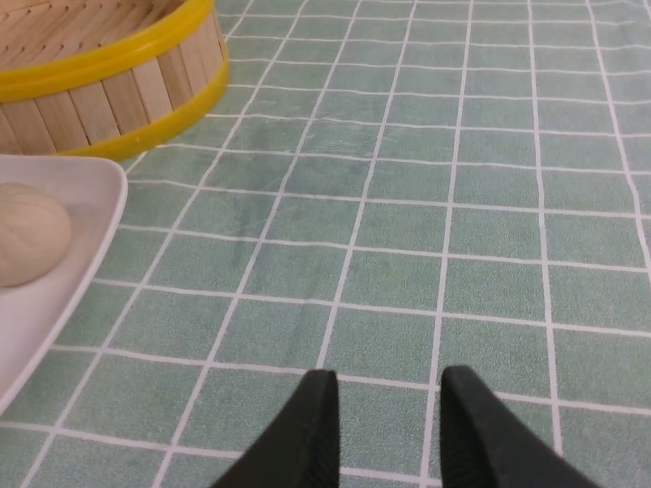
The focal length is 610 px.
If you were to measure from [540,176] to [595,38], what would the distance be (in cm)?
18.4

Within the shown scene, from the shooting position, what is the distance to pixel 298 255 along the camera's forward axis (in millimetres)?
314

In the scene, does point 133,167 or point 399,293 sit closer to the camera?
point 399,293

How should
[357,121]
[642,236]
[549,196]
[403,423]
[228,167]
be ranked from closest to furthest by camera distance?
[403,423]
[642,236]
[549,196]
[228,167]
[357,121]

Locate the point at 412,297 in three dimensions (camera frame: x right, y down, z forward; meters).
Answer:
(0.041, 0.025, 0.286)

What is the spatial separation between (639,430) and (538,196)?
14.2cm

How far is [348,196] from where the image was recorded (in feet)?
1.133

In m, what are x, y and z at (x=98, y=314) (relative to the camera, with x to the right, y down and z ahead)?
(-0.106, 0.033, 0.296)

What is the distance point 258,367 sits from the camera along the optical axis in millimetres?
265

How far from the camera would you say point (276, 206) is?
345mm

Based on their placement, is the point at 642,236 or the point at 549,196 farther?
the point at 549,196

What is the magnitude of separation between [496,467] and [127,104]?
13.55 inches

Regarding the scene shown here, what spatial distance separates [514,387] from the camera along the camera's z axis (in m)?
0.245

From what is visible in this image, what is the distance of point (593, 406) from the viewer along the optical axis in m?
0.236

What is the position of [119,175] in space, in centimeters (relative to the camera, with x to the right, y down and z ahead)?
(-10.7, -3.6, 32.7)

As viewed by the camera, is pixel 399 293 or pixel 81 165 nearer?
pixel 399 293

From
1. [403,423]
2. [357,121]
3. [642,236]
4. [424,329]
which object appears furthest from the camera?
[357,121]

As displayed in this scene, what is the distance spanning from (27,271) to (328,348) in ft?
0.476

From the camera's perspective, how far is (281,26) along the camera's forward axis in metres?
0.515

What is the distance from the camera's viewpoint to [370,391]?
25.1cm

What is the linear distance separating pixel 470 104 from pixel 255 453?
1.177ft

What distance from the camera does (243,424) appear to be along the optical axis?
0.245 meters

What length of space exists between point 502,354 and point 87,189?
0.758 ft
